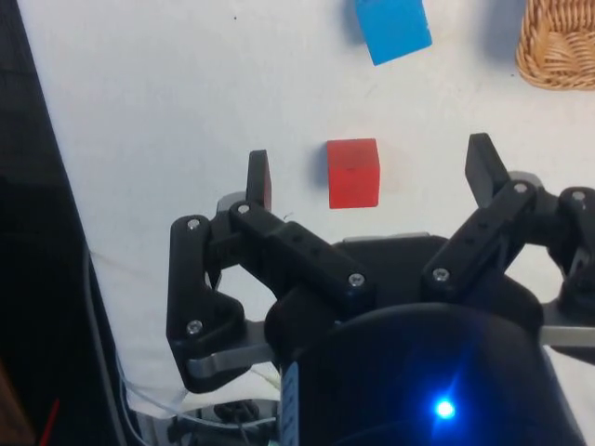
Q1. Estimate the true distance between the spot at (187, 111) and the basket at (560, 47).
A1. 33.3 cm

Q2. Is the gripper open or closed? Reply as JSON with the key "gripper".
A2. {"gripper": "open"}

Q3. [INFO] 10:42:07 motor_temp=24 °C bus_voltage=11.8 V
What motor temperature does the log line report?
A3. 24 °C

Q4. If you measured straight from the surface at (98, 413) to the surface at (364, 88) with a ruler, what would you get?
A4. 89.3 cm

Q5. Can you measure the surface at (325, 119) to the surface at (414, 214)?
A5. 15.7 cm

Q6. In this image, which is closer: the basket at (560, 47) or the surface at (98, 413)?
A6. the basket at (560, 47)

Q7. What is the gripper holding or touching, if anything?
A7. Nothing

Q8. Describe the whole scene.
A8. A black robot gripper with a glowing blue light is seen over a white surface. A red block sits near its fingers, with a blue block further off and part of a woven basket in the top right corner. The left side is dark, and some cables are visible towards the bottom left.

